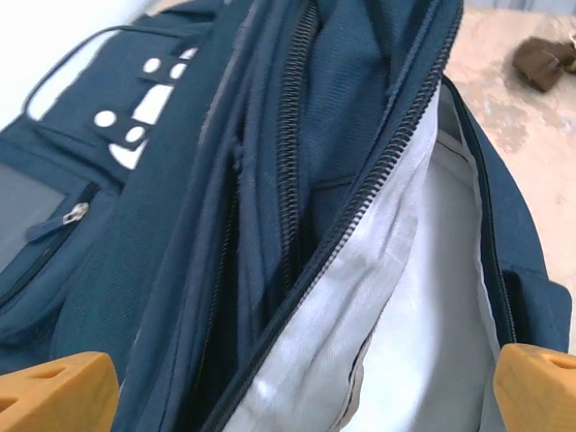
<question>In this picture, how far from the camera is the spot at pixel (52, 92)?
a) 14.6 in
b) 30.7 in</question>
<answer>a</answer>
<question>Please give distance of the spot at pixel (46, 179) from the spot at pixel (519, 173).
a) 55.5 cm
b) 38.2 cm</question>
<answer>b</answer>
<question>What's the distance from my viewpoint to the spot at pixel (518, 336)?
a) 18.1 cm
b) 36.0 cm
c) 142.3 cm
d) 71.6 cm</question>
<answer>a</answer>
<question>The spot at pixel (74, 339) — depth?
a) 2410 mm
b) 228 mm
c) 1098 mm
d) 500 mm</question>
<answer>b</answer>
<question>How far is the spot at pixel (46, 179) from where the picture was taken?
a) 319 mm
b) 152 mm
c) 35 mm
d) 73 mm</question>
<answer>a</answer>
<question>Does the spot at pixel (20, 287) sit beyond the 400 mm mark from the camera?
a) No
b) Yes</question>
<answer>a</answer>
